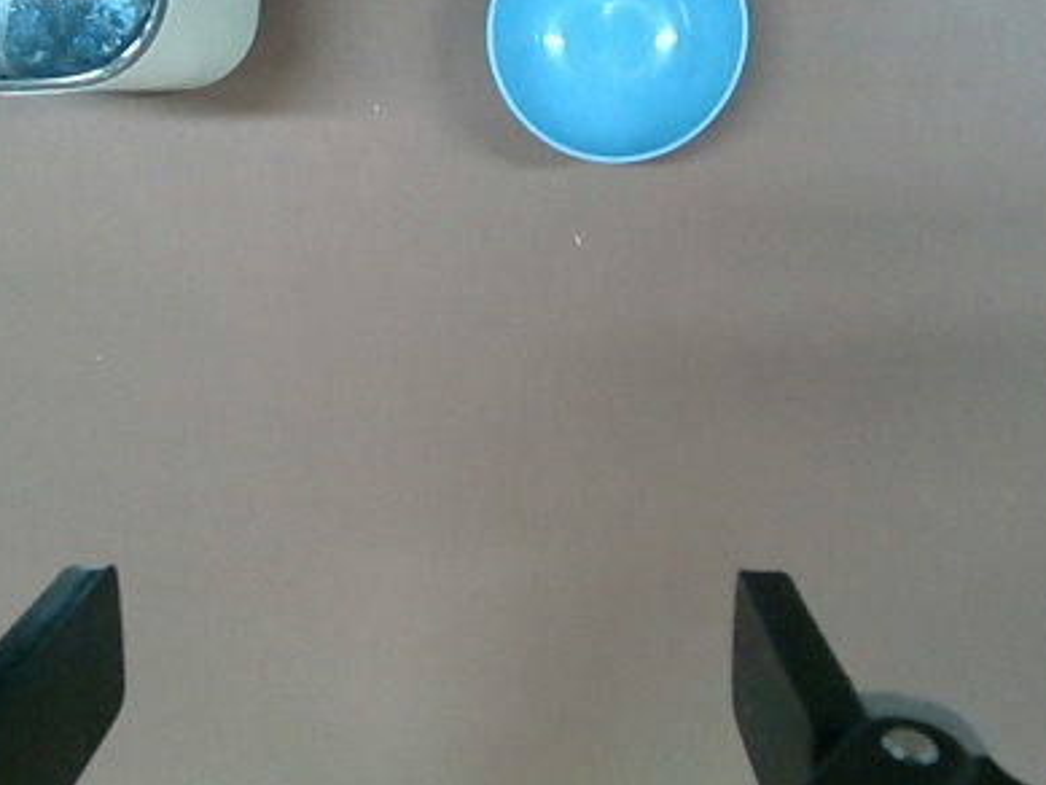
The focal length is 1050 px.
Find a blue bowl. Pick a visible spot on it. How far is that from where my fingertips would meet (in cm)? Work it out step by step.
Where the fingertips would meet: pixel (427, 634), depth ≈ 16.4 cm
Blue bowl: pixel (619, 6), depth ≈ 57.7 cm
Forward = object depth − fingertip depth = 57.7 − 16.4 = 41.3 cm
Right of the fingertips ≈ 8.1 cm
Down from the fingertips ≈ -19.1 cm
Total distance = √(forward² + right² + down²) = √(41.3² + 8.1² + (-19.1)²) = 46.2 cm
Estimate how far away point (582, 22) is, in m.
0.579
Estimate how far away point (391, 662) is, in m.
0.648
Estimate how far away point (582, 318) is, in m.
0.615
